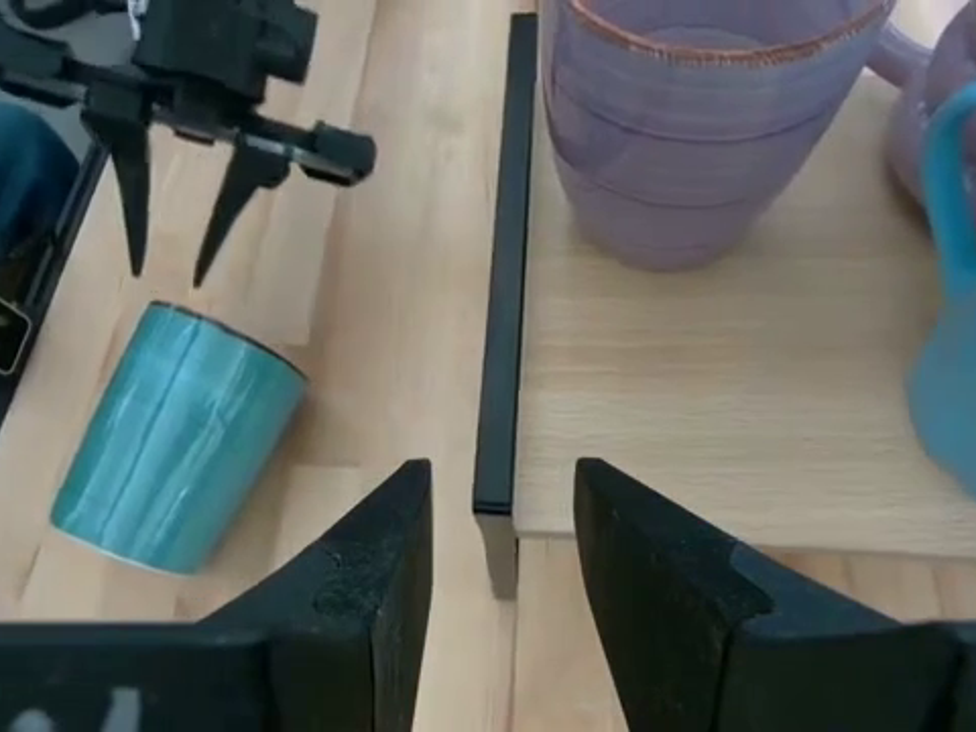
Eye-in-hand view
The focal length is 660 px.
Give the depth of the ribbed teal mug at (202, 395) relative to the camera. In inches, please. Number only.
12
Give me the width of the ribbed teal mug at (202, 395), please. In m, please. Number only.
0.08
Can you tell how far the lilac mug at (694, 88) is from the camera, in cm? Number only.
16
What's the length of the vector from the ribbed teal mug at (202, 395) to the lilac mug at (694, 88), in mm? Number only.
247
